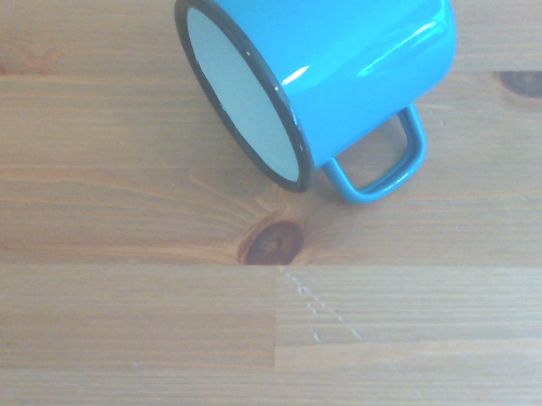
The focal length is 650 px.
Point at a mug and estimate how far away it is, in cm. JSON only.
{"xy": [321, 44], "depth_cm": 22.6}
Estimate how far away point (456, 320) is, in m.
0.286
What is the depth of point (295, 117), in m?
0.223
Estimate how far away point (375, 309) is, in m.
0.288
